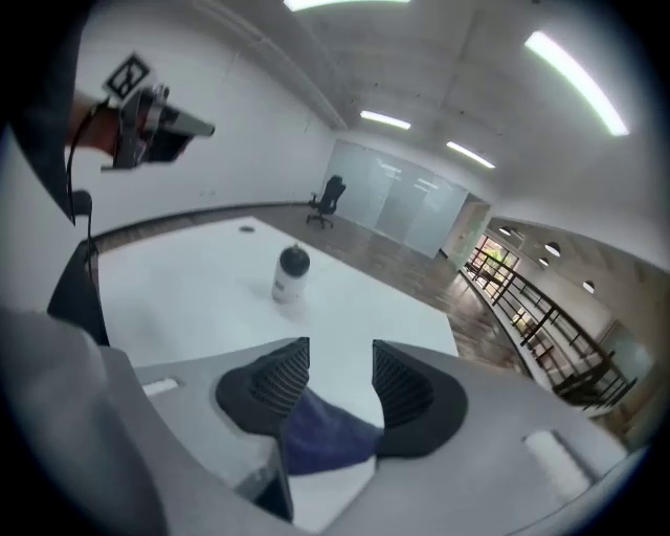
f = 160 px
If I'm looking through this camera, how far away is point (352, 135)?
about 3.627 meters

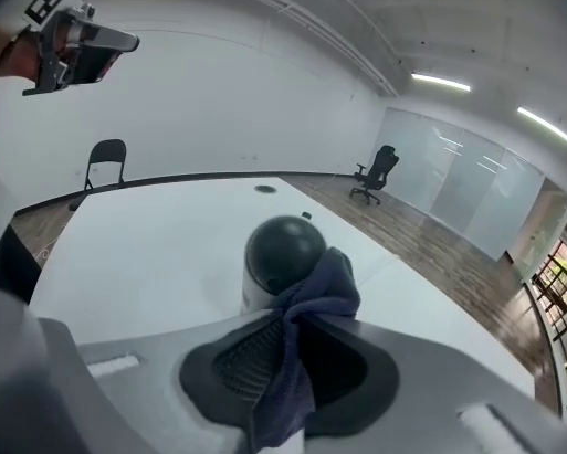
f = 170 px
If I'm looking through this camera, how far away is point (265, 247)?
about 0.105 meters

